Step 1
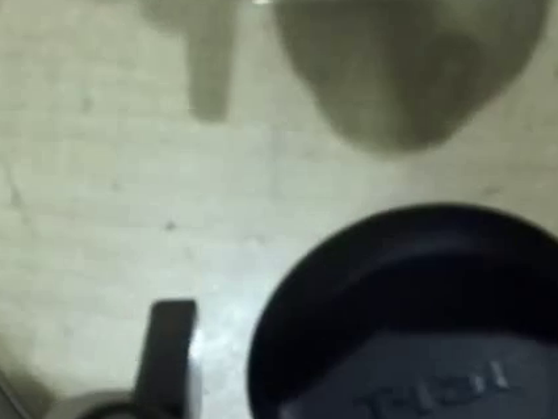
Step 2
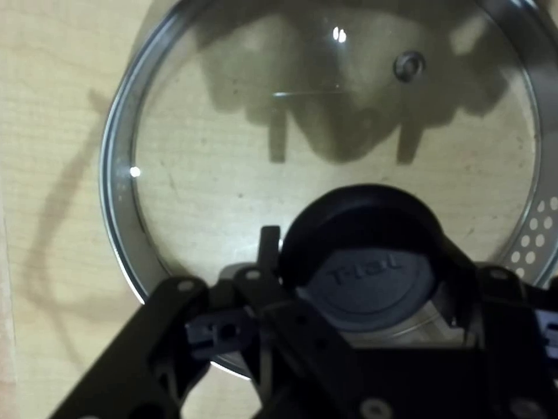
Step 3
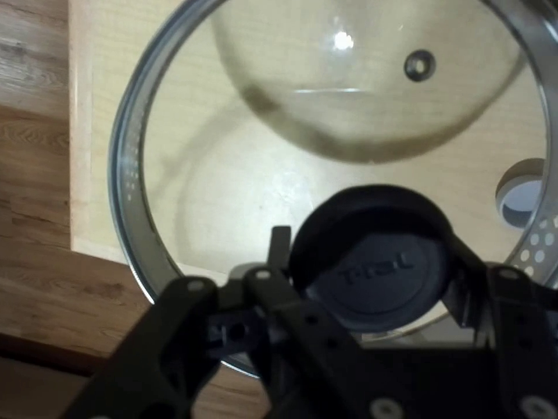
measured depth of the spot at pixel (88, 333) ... 154.9 centimeters
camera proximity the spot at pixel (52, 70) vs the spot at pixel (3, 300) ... the spot at pixel (52, 70)
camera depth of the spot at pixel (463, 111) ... 30.1 centimeters
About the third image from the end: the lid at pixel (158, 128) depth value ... 20.7 centimeters
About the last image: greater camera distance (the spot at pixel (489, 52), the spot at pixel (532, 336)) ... the spot at pixel (489, 52)
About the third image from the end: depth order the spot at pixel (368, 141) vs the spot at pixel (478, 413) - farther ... the spot at pixel (368, 141)
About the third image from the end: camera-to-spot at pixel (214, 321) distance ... 22.2 centimeters
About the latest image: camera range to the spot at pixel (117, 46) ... 30.6 centimeters
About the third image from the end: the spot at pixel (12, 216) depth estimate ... 21.4 centimeters
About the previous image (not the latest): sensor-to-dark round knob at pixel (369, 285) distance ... 13.2 centimeters
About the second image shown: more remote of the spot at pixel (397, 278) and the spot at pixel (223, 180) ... the spot at pixel (223, 180)
